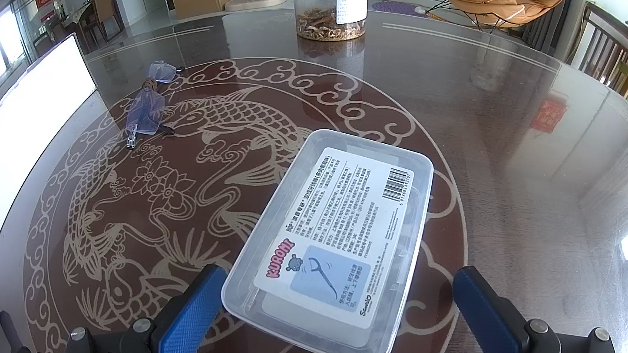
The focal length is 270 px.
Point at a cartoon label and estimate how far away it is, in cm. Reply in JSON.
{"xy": [328, 262], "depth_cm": 8.5}
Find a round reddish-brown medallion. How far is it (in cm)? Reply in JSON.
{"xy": [125, 226], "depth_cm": 12.6}
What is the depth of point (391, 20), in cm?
31.3
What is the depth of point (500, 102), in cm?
19.9
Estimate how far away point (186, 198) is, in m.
0.138
